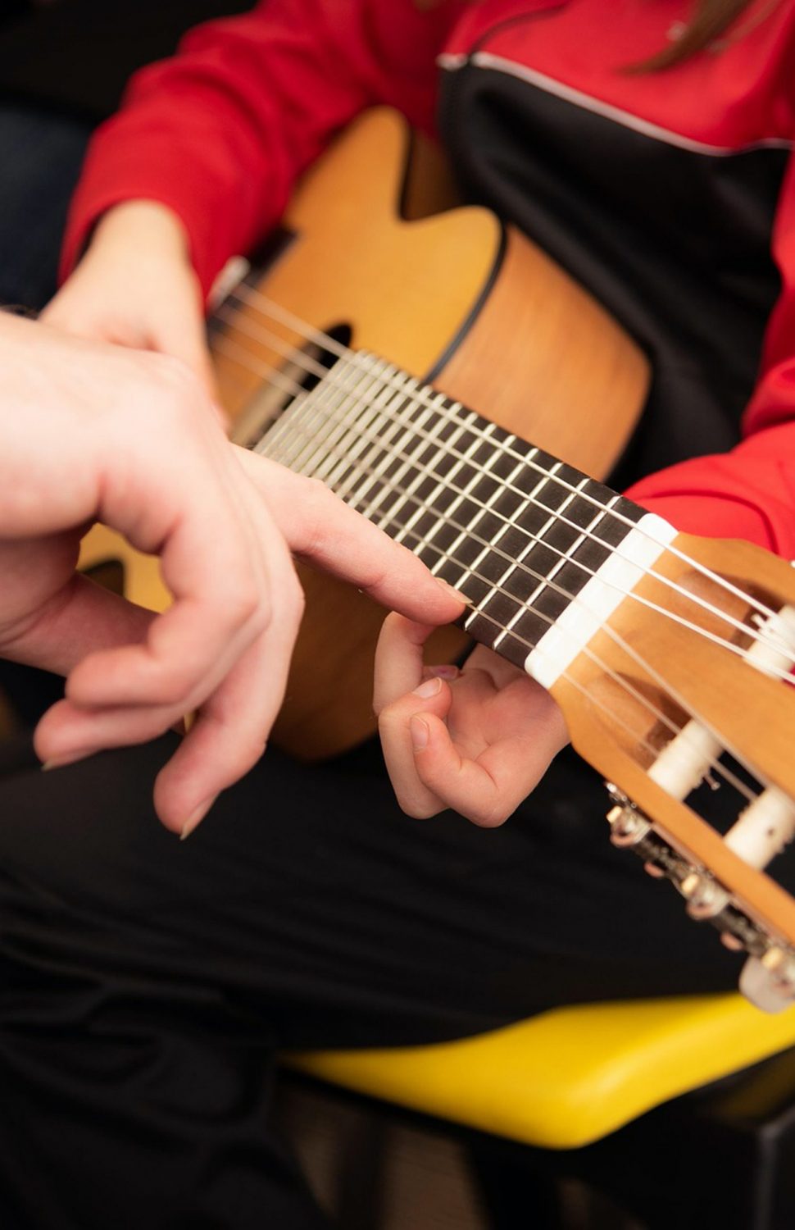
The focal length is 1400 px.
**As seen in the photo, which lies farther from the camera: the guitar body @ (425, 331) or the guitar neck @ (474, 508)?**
The guitar body

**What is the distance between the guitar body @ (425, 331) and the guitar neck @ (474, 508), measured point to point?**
20.4 centimeters

